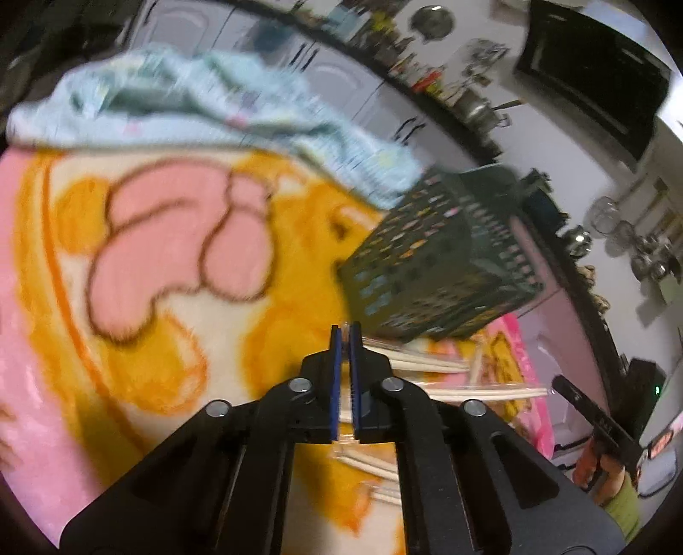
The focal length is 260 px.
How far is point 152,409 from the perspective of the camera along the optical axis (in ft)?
0.292

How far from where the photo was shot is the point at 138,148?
6.33 inches

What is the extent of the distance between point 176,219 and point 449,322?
0.795ft

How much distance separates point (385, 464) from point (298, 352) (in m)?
0.097

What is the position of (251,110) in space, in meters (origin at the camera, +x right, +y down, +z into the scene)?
(-0.104, -0.187, 0.252)

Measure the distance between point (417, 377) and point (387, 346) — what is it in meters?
0.041

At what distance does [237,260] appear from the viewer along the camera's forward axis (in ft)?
0.559

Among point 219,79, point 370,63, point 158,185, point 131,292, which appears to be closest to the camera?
point 131,292

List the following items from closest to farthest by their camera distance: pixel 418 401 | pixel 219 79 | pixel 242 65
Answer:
pixel 418 401 → pixel 219 79 → pixel 242 65

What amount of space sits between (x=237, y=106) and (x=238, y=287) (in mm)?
230

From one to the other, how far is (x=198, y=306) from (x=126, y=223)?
79 millimetres

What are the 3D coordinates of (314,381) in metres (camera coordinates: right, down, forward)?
(-0.009, 0.036, 0.081)

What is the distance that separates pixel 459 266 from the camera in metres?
0.131

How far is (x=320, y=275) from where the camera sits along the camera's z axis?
0.209 meters

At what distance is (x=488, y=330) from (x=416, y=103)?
0.938 m

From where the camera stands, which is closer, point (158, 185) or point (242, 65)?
point (158, 185)

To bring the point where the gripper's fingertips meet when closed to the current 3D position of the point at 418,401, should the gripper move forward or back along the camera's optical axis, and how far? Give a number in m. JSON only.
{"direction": "back", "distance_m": 0.062}

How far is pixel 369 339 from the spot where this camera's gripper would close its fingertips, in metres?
0.073

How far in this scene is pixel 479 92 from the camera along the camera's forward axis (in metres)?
1.195

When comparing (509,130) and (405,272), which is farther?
(509,130)

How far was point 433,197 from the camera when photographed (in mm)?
152

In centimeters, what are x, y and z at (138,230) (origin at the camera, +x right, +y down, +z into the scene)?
(-13.2, -2.7, 13.3)

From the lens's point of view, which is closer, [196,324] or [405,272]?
[196,324]

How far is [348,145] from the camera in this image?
328mm

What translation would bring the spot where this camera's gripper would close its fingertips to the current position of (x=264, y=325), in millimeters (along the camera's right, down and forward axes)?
(-47, -1, 25)

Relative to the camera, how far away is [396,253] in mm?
173

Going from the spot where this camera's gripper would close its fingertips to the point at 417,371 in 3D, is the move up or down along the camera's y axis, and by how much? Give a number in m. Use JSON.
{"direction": "down", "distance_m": 0.051}
